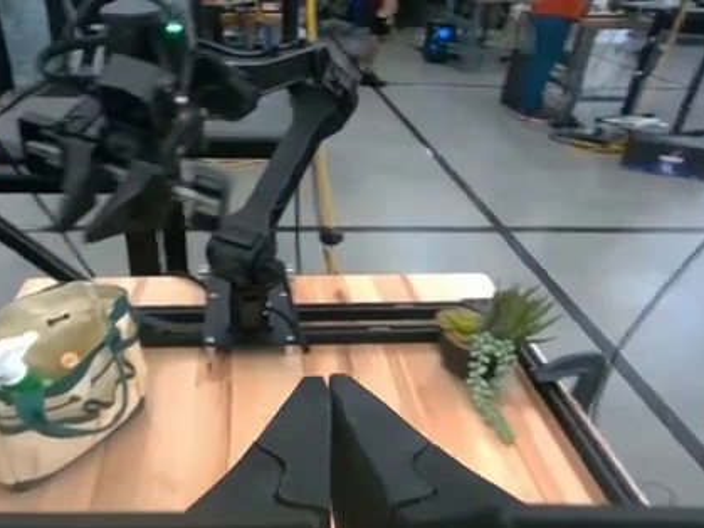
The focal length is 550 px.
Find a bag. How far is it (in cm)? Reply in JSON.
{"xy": [37, 427], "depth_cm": 46.9}
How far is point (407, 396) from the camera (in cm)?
68.2
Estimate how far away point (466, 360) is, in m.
0.674
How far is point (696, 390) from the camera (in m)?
1.993
